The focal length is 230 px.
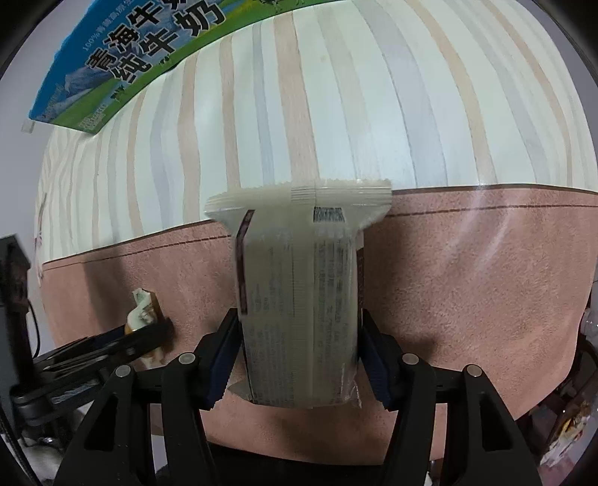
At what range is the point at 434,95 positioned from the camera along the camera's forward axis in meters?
0.086

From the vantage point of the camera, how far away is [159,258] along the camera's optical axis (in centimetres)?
15.6

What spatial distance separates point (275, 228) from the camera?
85mm

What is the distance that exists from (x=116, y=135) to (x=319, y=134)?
0.675ft

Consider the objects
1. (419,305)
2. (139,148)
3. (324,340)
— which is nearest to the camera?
(324,340)

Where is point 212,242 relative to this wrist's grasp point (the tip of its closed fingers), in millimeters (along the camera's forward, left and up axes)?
(12, 56, 43)

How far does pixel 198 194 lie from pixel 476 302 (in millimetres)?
178

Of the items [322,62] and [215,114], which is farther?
[215,114]

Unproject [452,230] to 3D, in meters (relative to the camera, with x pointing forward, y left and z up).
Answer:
(0.097, -0.078, 0.011)

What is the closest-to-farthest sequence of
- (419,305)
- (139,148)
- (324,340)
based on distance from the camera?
1. (324,340)
2. (419,305)
3. (139,148)

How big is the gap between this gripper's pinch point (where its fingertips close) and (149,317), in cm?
13.3

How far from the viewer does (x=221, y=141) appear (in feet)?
0.411

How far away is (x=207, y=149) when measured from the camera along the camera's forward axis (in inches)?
5.06

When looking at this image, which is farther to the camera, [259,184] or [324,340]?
[259,184]

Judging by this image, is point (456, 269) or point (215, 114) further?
point (215, 114)

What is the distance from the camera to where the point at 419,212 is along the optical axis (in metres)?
0.100

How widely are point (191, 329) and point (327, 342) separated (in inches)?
4.70

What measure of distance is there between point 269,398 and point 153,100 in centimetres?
23.8

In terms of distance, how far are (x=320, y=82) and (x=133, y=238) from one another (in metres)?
0.178

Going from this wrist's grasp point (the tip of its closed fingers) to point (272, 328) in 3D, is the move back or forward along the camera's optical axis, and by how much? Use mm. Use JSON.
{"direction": "back", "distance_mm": 42}

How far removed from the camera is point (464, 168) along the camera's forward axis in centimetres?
8.7

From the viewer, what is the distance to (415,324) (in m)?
0.110

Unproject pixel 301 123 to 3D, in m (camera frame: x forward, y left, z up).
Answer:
(0.111, -0.002, 0.070)

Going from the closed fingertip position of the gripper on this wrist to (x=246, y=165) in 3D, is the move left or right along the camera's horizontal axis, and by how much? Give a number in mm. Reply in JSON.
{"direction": "left", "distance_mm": 30}

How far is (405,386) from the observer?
0.062 metres

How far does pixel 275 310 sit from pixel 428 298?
8.0 centimetres

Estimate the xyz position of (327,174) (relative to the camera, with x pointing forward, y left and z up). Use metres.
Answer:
(0.110, -0.015, 0.039)
